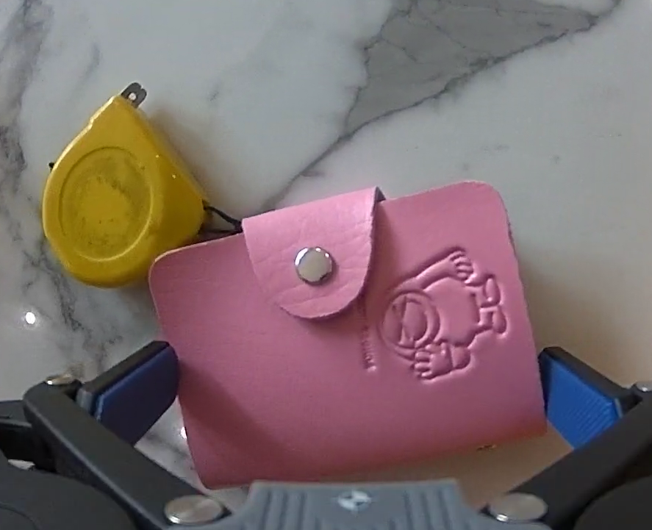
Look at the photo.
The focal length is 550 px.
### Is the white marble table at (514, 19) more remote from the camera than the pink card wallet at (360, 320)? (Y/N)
Y

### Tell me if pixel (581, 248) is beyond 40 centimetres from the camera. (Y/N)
N

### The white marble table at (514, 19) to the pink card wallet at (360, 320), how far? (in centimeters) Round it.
12

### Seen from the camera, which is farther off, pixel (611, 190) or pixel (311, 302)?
pixel (611, 190)

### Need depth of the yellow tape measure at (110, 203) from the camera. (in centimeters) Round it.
16

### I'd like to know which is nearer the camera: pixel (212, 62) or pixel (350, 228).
pixel (350, 228)

